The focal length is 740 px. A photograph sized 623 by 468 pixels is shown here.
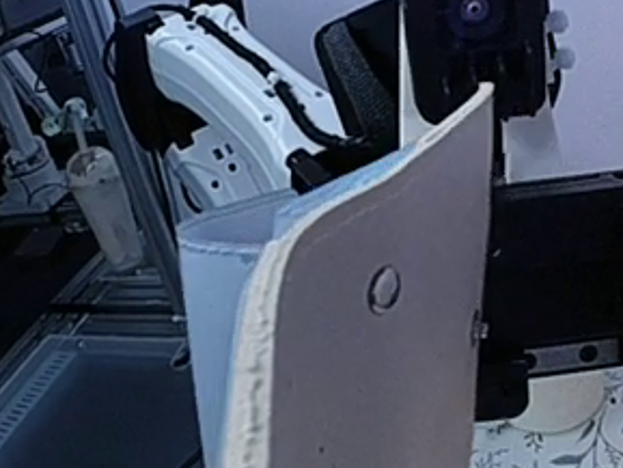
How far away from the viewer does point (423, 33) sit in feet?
0.604

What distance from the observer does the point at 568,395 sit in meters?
0.593

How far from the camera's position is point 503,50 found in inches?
7.27

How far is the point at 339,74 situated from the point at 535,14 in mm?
126

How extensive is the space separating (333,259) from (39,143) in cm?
134.7

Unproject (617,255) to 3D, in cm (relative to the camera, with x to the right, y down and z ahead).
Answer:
(8.6, 0.7, 19.5)

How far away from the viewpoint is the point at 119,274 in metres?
1.078

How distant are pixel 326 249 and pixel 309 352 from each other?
1.4 cm

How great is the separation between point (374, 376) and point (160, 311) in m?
0.875

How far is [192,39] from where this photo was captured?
0.446 m

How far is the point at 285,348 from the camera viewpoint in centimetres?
9.0

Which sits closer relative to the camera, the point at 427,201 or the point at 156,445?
the point at 427,201

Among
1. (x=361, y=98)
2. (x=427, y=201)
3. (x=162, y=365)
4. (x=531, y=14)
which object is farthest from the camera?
(x=162, y=365)

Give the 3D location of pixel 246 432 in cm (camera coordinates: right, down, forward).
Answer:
(-0.7, 2.3, 8.2)

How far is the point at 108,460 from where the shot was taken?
2.363 feet

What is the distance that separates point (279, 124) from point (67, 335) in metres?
0.679

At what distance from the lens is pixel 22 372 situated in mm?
899

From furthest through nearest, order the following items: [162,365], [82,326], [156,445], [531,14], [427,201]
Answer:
[82,326] > [162,365] > [156,445] > [531,14] > [427,201]

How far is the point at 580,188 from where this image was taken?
0.628 feet

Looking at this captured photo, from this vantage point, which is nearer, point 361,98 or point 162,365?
point 361,98

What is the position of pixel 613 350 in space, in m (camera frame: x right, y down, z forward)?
(0.091, 0.036, 0.209)

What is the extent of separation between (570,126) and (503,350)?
1.590 feet
